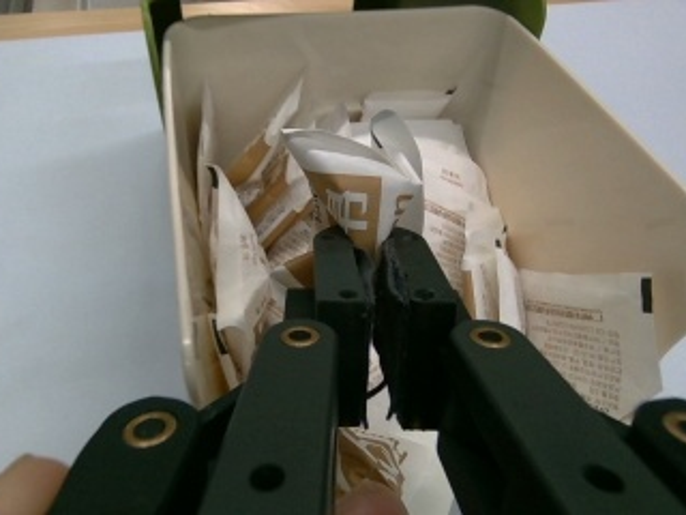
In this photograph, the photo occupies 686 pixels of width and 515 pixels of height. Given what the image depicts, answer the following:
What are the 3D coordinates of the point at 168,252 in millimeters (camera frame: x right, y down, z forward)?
(-91, -3, 237)

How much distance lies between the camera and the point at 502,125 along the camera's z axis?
0.639ft

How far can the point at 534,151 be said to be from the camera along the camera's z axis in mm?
180

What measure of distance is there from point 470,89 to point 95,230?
0.651 ft

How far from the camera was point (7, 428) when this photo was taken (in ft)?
0.57

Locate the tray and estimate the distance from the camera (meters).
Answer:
(573,170), 0.164 meters

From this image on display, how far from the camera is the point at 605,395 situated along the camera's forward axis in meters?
0.15

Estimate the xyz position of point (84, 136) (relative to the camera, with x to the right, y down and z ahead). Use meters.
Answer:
(-0.164, -0.077, 0.285)

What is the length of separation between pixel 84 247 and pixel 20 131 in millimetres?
114

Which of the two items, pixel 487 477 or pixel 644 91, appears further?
pixel 644 91

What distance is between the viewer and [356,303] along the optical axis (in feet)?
0.27

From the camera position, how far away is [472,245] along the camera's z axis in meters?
0.16

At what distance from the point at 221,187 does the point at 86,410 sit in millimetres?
111

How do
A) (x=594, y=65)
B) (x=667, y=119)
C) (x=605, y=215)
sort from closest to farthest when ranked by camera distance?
(x=605, y=215) → (x=667, y=119) → (x=594, y=65)

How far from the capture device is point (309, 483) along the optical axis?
0.05m

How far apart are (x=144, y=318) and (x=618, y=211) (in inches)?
7.62

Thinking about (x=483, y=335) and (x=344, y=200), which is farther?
(x=344, y=200)

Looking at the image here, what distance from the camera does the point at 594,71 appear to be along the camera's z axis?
39.4 centimetres
